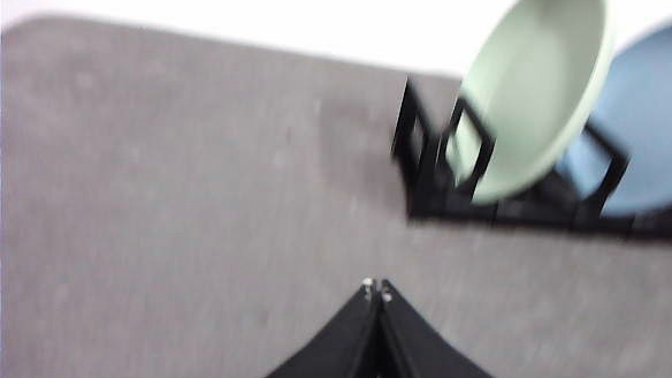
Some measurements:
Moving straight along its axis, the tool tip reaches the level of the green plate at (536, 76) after 35.8 cm.
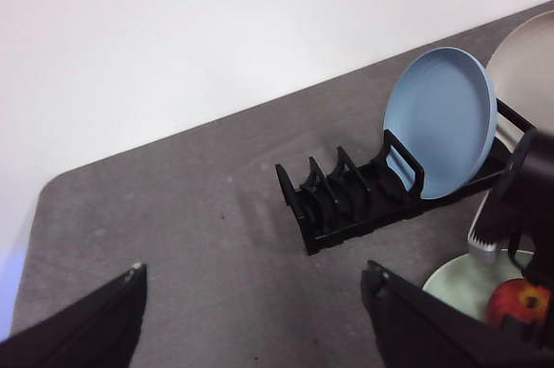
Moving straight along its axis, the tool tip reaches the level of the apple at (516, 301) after 26.2 cm.
